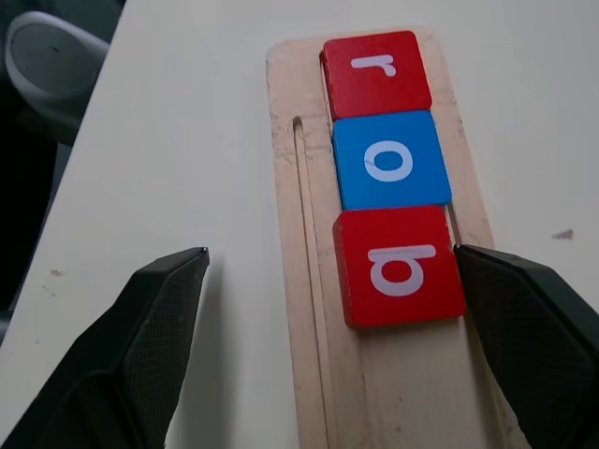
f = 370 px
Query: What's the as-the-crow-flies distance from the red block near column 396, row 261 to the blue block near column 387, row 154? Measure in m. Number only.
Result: 0.033
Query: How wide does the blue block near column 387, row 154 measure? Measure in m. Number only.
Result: 0.031
